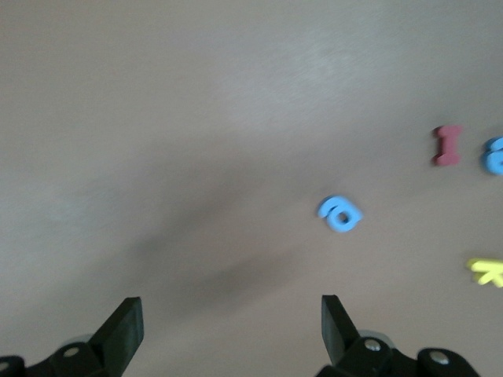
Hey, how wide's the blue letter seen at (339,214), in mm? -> roughly 34 mm
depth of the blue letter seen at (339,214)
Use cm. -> roughly 26.1 cm
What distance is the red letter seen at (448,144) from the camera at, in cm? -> roughly 24.5 cm
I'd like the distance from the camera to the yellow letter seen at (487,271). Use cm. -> roughly 26.7 cm
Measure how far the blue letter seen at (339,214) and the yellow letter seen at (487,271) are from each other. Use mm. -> roughly 143 mm
